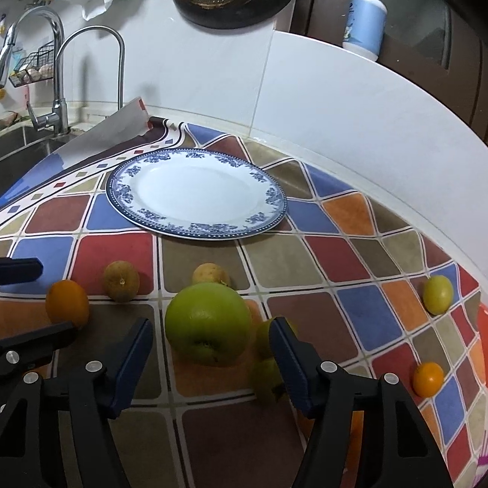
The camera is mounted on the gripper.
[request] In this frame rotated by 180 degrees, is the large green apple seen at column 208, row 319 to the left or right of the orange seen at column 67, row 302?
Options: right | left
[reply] left
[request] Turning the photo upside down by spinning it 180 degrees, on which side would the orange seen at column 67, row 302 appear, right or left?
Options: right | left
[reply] right
